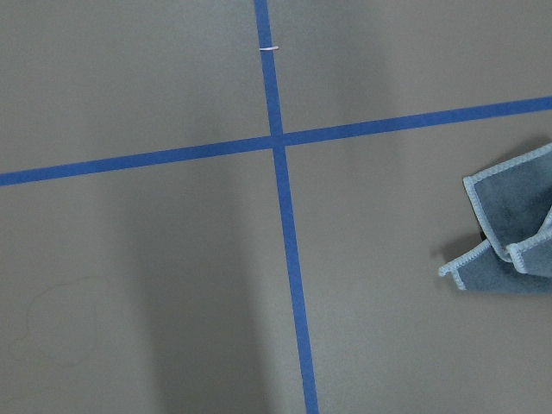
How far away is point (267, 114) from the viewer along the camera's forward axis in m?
0.315

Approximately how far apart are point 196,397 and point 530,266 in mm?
273

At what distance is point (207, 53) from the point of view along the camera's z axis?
0.316 meters

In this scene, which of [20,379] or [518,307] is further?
[20,379]

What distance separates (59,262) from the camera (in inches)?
12.99

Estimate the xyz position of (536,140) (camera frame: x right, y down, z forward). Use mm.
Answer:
(199, -50, 305)

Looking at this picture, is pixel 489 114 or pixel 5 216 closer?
pixel 489 114

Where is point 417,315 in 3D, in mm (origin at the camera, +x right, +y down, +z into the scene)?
(111, 86, 314)

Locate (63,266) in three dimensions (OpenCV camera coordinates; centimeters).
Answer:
(-17.7, 5.1, 33.0)

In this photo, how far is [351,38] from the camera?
30.9 centimetres

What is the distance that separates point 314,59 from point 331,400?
0.271 metres

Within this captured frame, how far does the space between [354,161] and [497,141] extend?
0.359 ft

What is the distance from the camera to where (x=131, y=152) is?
0.323 metres

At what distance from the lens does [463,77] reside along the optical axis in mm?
306

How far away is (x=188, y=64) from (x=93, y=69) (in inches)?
3.07

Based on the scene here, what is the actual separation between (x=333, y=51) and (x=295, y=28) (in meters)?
0.035

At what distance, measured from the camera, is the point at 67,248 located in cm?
32.9

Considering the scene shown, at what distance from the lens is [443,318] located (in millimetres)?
313

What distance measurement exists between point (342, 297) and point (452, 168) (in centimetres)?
13.2

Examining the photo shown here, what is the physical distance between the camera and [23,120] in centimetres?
32.7
